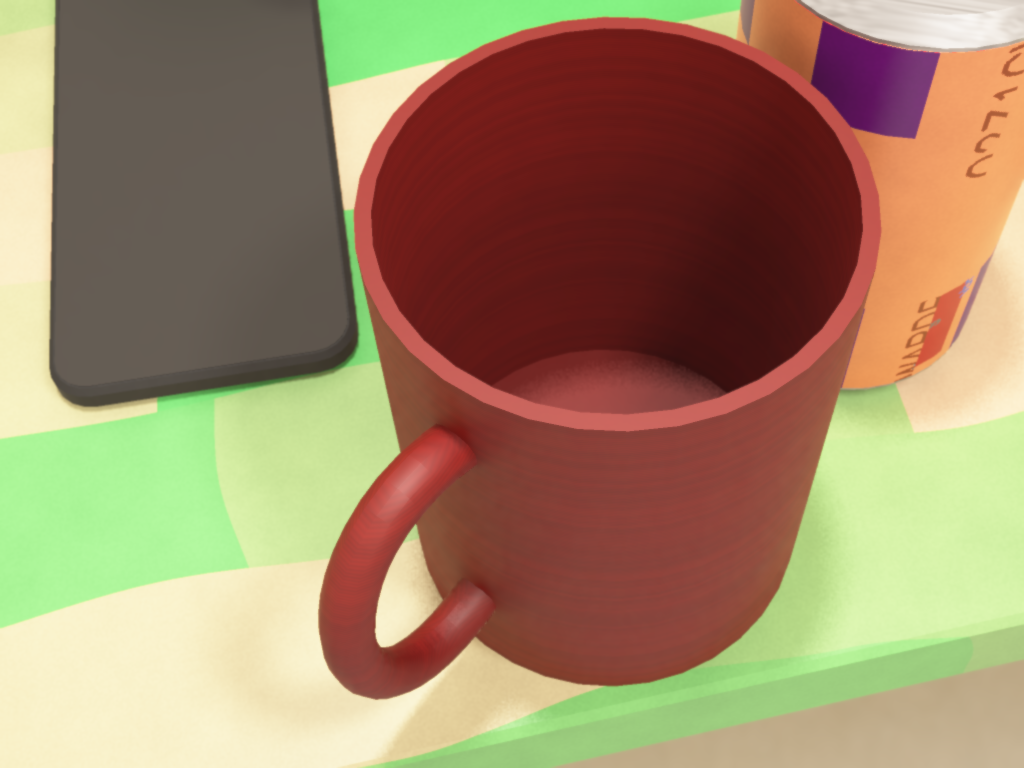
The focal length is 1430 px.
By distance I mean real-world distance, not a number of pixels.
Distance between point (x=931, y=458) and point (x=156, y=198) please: The distance of point (x=931, y=458) from point (x=156, y=198) is about 8.3in.
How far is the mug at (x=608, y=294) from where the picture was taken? The depth of the mug at (x=608, y=294) is 13.2in.
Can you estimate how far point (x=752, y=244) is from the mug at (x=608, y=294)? The mug at (x=608, y=294) and point (x=752, y=244) sit about 1.9in from each other.
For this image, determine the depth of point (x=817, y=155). Point (x=817, y=155) has a depth from the camera of 10.1in.
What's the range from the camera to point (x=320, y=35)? Point (x=320, y=35) is at a depth of 16.3in.
